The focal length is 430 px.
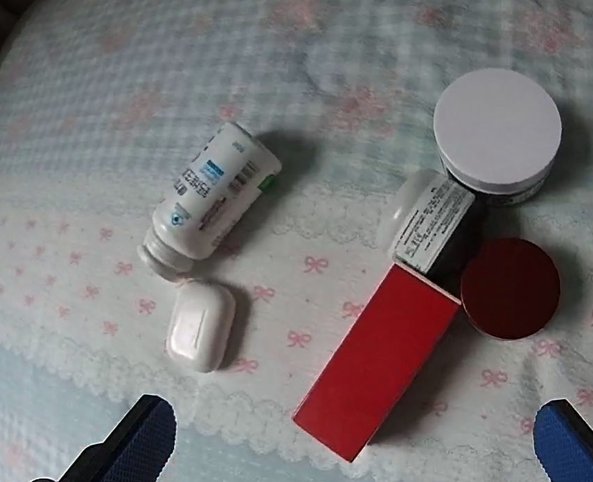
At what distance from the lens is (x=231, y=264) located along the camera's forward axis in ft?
0.952

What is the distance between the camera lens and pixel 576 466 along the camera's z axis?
0.236 feet

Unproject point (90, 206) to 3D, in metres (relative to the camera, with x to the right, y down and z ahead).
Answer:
(-0.183, -0.033, 0.347)

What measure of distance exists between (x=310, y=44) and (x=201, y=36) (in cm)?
10.9

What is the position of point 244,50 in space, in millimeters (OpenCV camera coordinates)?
(-46, -155, 323)

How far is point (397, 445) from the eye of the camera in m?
0.231

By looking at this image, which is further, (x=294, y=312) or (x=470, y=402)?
(x=294, y=312)

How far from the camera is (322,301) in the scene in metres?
0.265

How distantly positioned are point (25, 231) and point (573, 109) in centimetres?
48.6

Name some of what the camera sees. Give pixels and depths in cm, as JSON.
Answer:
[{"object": "white-lidded jar", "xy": [497, 129], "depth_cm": 19.8}, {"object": "red box", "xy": [377, 361], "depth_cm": 21.0}, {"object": "red-lidded jar", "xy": [510, 287], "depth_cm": 19.5}, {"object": "white pill bottle", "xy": [210, 195], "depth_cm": 25.9}, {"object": "white earbud case", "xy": [200, 327], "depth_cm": 27.0}, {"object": "dark labelled bottle", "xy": [436, 223], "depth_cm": 20.6}]

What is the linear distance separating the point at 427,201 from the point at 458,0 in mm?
183

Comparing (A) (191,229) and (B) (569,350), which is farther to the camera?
(A) (191,229)

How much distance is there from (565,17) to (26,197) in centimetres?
51.5

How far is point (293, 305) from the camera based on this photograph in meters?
0.270

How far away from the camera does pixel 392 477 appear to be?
0.746ft

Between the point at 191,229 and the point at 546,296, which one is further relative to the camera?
the point at 191,229

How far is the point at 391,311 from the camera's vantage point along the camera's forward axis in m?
0.214

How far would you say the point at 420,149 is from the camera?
26.2 cm
